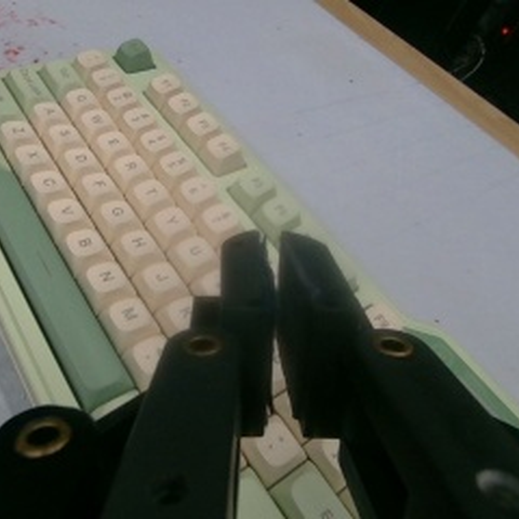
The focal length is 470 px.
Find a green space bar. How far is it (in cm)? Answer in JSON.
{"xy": [83, 347], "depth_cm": 16.3}
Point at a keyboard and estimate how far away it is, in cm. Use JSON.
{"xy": [98, 174], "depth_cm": 21.4}
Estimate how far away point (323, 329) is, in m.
0.08
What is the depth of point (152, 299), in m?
0.18
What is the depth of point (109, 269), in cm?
18.4
